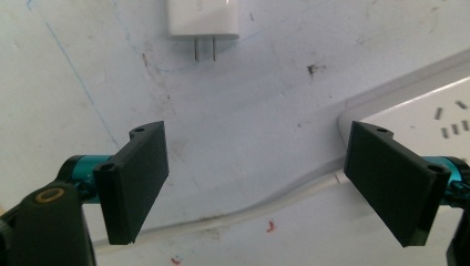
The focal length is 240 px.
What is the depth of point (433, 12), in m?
0.165
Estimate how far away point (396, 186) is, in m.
0.079
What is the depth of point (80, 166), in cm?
8.0
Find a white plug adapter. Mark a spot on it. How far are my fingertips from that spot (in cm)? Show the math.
Where the fingertips would meet: at (256, 137), depth ≈ 11.2 cm
White plug adapter: at (204, 17), depth ≈ 14.9 cm
Forward = object depth - fingertip depth = 14.9 - 11.2 = 3.7 cm
Right of the fingertips ≈ -2.9 cm
Down from the fingertips ≈ -7.4 cm
Straight-line distance = √(forward² + right² + down²) = √(3.7² + (-2.9)² + (-7.4)²) = 8.8 cm
